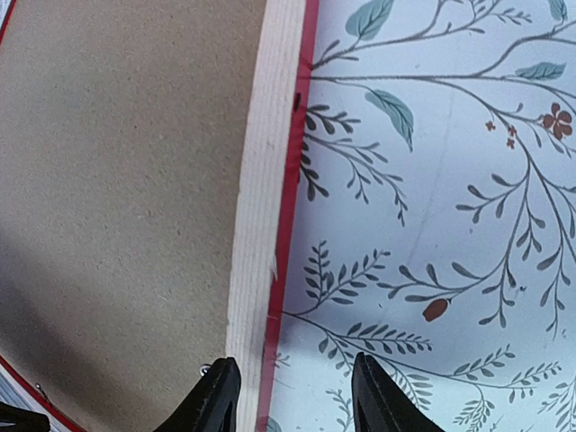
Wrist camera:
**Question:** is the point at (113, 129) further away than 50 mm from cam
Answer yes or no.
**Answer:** Yes

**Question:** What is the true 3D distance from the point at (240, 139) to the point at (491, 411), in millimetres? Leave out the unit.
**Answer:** 165

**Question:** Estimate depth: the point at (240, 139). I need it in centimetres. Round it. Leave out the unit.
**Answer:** 11

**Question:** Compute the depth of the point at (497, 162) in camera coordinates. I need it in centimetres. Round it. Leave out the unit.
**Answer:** 10

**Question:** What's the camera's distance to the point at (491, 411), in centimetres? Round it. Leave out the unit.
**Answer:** 10

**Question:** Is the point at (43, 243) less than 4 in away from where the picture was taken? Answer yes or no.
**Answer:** No

